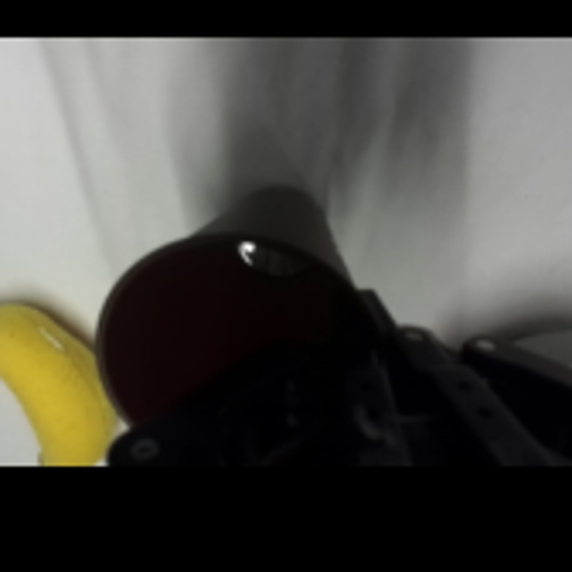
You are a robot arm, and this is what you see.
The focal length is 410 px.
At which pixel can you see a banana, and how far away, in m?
(49, 383), 0.258 m
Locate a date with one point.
not in this picture
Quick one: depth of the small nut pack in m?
no small nut pack visible
